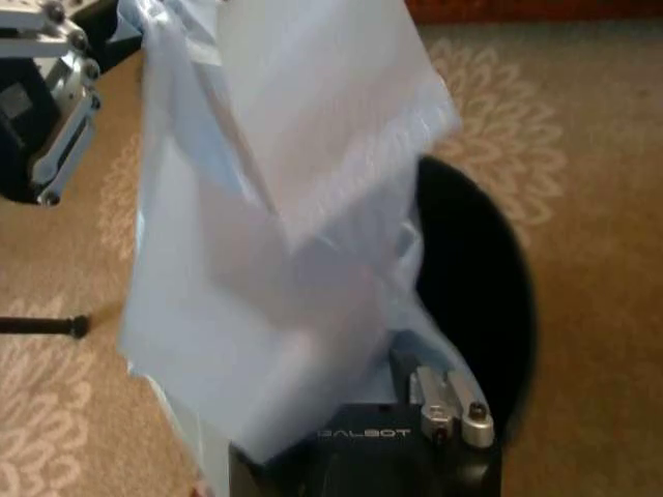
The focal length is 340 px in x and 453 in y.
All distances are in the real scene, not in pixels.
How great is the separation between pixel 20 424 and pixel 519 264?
77.0 cm

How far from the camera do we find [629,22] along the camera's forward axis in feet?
2.02

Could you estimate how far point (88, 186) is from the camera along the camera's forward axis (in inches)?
30.18

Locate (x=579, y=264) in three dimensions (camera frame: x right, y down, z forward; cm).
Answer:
(35.0, 1.1, 47.9)

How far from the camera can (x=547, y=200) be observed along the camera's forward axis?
526mm

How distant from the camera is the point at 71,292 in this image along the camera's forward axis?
25.70 inches

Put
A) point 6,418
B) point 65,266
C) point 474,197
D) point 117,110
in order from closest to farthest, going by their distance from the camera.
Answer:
point 474,197, point 6,418, point 65,266, point 117,110

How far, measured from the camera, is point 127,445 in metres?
0.52

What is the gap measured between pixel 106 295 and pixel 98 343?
0.07m

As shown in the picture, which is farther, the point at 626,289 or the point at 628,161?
the point at 628,161

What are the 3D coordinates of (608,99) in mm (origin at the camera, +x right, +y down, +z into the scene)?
(465, -197, 568)

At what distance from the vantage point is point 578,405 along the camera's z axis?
1.360 ft

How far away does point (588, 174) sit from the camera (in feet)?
1.73

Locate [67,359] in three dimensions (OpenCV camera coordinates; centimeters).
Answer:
(-47.5, 14.1, 59.4)

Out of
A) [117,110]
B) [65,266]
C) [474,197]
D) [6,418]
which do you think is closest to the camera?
[474,197]

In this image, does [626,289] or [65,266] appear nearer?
[626,289]

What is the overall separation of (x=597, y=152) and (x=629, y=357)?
0.25 metres

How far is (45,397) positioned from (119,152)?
0.43m

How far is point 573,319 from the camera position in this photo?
1.488ft

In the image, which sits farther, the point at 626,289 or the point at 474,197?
the point at 626,289

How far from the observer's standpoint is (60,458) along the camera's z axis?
1.742 feet

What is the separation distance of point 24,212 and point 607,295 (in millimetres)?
1149

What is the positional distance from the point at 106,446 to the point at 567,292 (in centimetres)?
71.2
